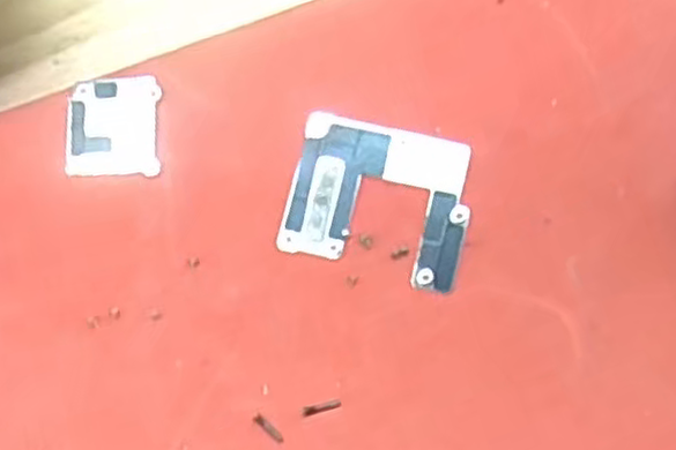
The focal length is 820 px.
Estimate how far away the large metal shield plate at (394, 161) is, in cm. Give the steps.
Opposite edges: (291, 179), (468, 223)
True span ≈ 3.3 cm
Span in pixels = √((468 - 291)² + (223 - 179)²) = 182 px
Depth = focal length × true span / span in pixels = 820 × 3.3 / 182 = 14.9 cm
